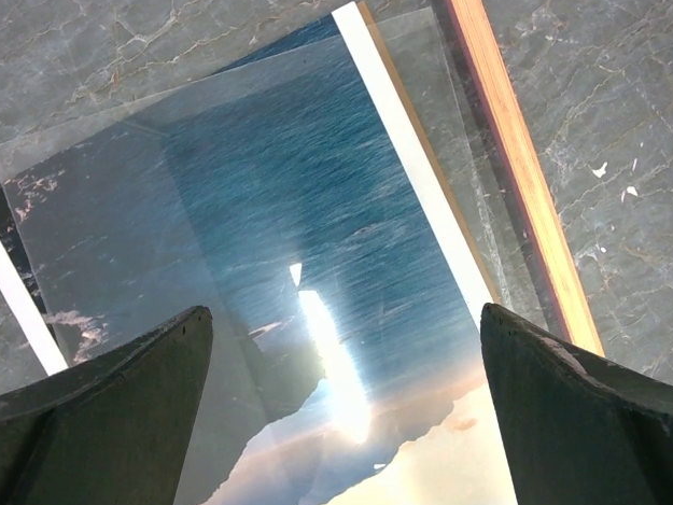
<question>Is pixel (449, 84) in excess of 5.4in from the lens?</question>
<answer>Yes.</answer>
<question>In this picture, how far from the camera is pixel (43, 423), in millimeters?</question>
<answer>Approximately 68mm.</answer>
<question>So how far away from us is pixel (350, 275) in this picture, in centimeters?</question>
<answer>Its depth is about 30.9cm.</answer>
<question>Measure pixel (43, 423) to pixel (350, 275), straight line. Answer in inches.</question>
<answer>roughly 9.7in</answer>
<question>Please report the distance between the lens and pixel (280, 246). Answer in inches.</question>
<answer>Pixel (280, 246) sits about 12.2in away.</answer>
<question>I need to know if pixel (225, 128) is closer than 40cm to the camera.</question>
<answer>Yes.</answer>
